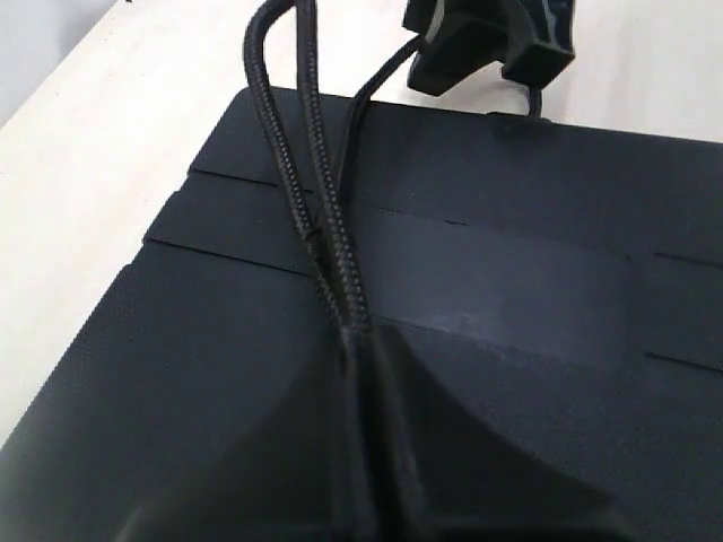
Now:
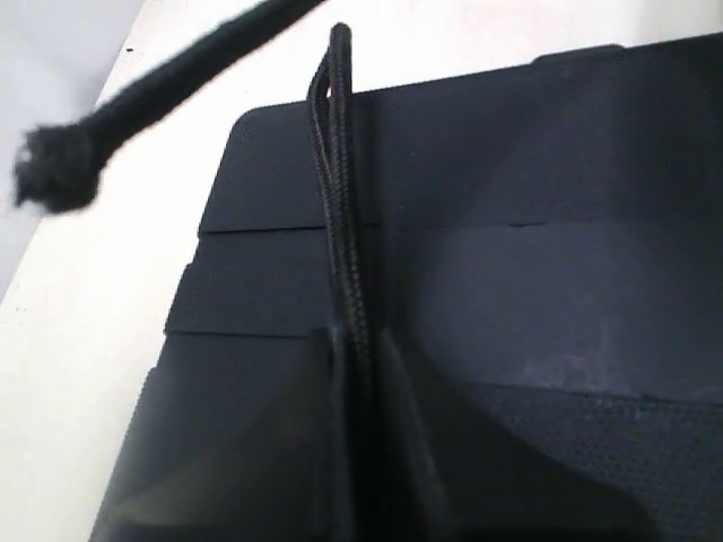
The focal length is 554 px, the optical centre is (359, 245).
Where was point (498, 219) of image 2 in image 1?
[438, 215]
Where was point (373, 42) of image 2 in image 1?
[358, 66]
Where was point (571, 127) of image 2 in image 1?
[502, 165]
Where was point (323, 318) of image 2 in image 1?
[288, 255]
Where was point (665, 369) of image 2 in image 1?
[526, 332]
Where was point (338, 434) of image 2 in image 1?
on the gripper
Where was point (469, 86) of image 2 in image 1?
[437, 117]
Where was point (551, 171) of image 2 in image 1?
[483, 191]
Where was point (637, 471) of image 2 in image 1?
[494, 390]
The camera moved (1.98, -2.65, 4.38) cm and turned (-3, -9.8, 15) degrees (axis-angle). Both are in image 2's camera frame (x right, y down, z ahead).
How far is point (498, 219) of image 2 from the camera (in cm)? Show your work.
Same point in image 1: (438, 215)
Lens distortion: small
Without the rotation = (438, 215) rotated by (3, 9.8, -15) degrees = (523, 151)
Disparity in y = 151 - 219 = -68 px
Pixels from centre = 151 - 245 = -94 px
Depth = (focal length · move down - pixels from centre · move ahead) / disparity = (554 · (-2.65) - (-94) · 4.38) / (-68) = (-1468.1 - (-411.72)) / (-68) = -1056.38 / (-68) = 15.5 cm
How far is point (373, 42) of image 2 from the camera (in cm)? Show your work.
Same point in image 1: (358, 66)
Lens distortion: small
Without the rotation = (358, 66) rotated by (3, 9.8, -15) degrees = (402, 26)
Disparity in x = 402 - 373 = 29 px
Pixels from centre = 402 - 359 = 43 px
Depth = (focal length · move right - pixels from centre · move ahead) / disparity = (554 · 1.98 - 43 · 4.38) / 29 = (1096.92 - 188.34) / 29 = 908.58 / 29 = 31.3 cm
